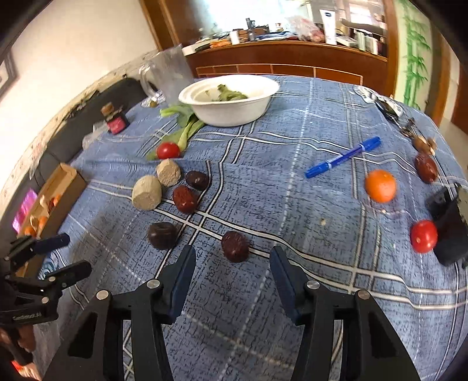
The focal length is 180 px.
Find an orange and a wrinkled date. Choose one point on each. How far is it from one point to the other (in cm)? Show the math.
Orange: pixel (380, 183), depth ≈ 12.0 cm
Wrinkled date: pixel (184, 199), depth ≈ 16.6 cm
Offset across the image ≈ 18.0 cm
Depth offset = 16.6 - 12.0 = 4.6 cm
Total distance = √(offset across the image² + depth offset²) = √(18.0² + 4.6²) = 18.6 cm
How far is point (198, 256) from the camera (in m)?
0.145
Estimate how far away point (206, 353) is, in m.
0.095
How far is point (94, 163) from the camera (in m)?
0.301
